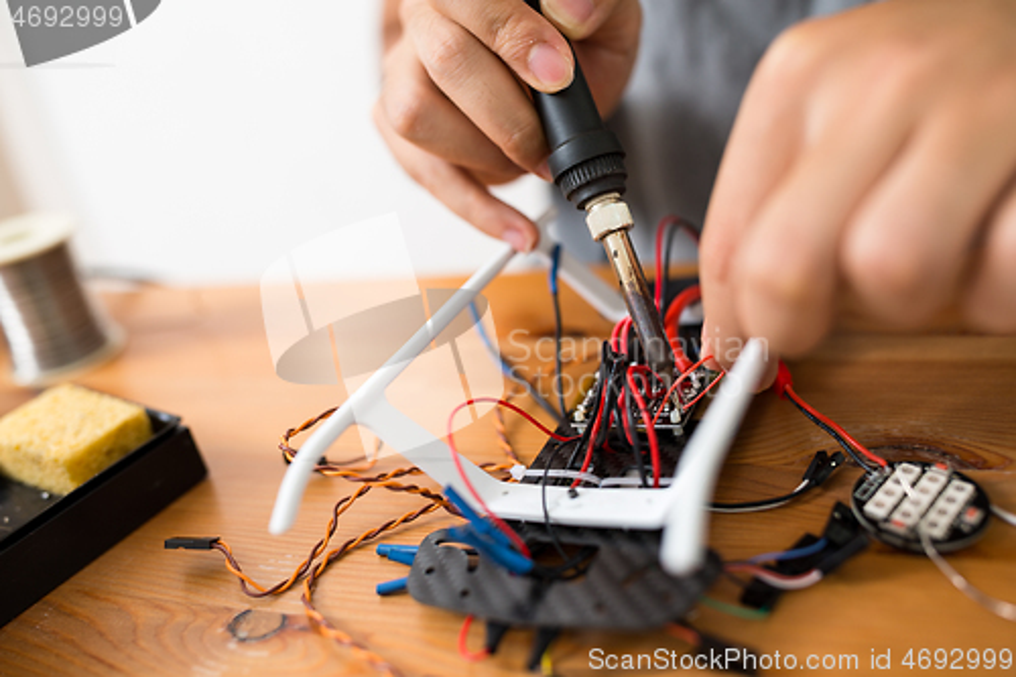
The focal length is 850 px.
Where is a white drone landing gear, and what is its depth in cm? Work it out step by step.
Position in the image: (561, 499)
Opposite edges: (326, 421), (720, 462)
Span in pixels = √((720 − 326)² + (462 − 421)²) = 396 px
Physical span ≈ 13.0 cm
Depth = focal length × physical span ÷ span in pixels = 850 × 13.0 ÷ 396 = 27.9 cm
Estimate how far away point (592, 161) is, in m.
0.331
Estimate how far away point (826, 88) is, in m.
0.238
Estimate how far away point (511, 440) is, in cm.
38.3
